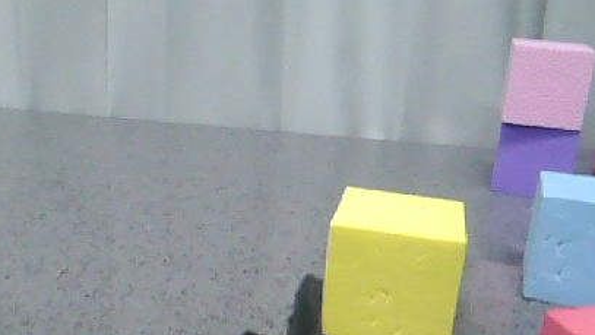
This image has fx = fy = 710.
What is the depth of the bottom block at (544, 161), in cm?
54.8
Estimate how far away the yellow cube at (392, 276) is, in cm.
31.3
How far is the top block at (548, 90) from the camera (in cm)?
54.3
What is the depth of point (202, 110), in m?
0.764
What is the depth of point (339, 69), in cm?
74.5
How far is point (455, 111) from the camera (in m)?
0.754
